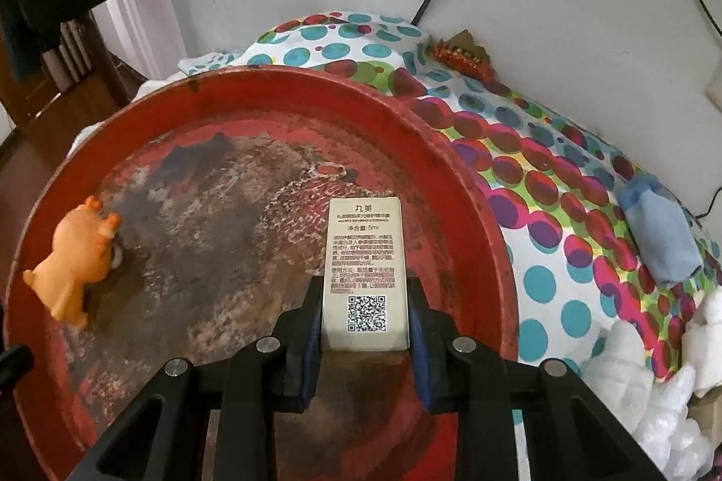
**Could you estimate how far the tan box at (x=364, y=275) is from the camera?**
10.5 cm.

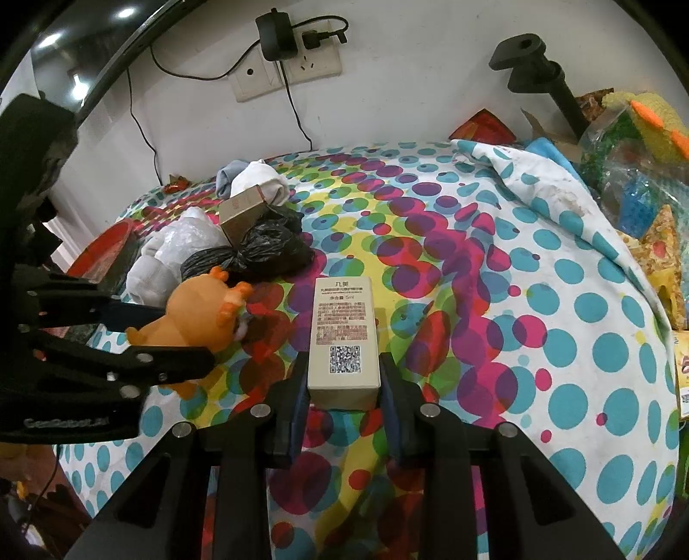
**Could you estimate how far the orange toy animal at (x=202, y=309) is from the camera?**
13.0 cm.

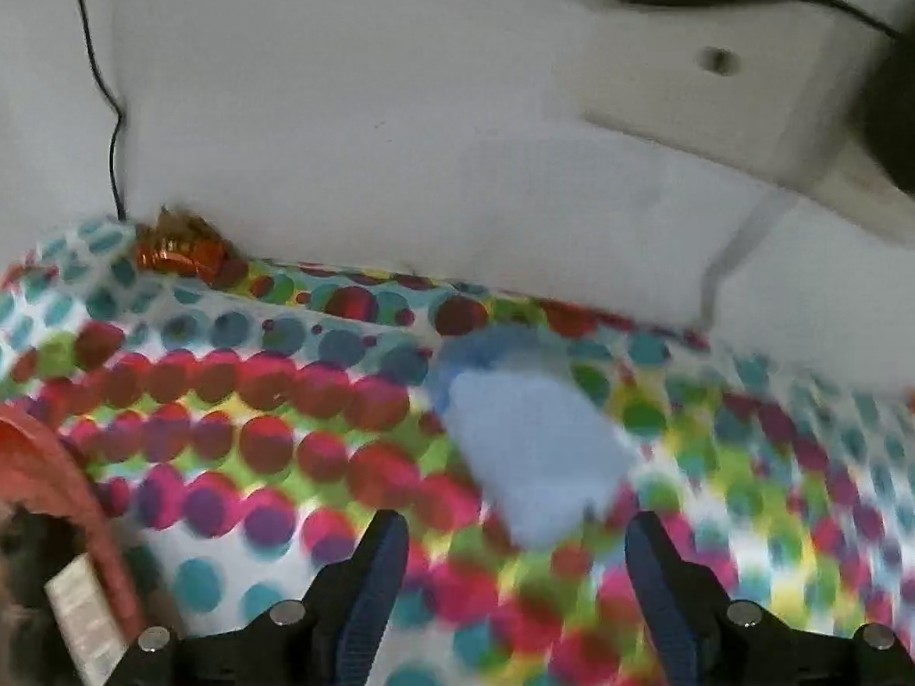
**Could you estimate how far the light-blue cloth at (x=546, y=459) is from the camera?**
17.5 cm.

